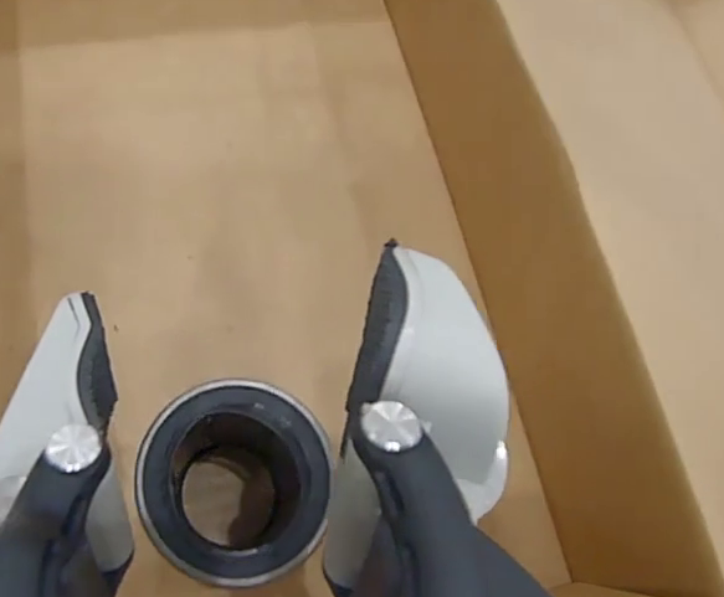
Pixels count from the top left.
Operator: The point at column 509, row 534 is how far from the camera?
Robot: about 23.1 cm
Operator: Estimate the camera's range to the point at column 383, row 161.
Robot: about 27.5 cm
Operator: Say the depth of the point at column 560, row 293.
Robot: about 22.2 cm
Operator: Along the viewing direction, how far away is the point at column 686, row 217?
Robot: about 25.0 cm
Operator: Please tell me the depth of the point at column 272, row 42 as seen from the camera.
Robot: about 28.4 cm
Operator: Looking at this photo, what's the depth of the point at column 266, row 212?
Robot: about 25.2 cm
Operator: From the viewpoint of this shot, is the point at column 489, row 374 under 17 cm away? True or false?
Robot: true
Operator: What's the spatial distance between the point at column 560, row 293 and the point at column 266, row 212?
Robot: about 12.0 cm
